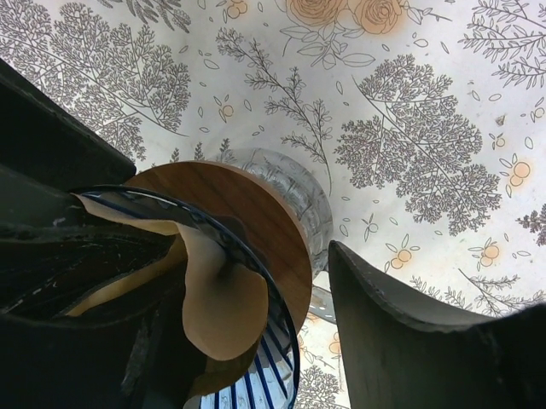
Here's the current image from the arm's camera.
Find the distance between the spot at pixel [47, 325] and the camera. 4.1 centimeters.
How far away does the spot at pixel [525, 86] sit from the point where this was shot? 21.1 centimeters.
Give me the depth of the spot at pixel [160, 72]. 22.8 centimeters.
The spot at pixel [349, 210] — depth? 23.9 centimeters.
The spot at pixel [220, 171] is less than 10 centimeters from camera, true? No.
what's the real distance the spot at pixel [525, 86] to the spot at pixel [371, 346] 21.7 centimeters.
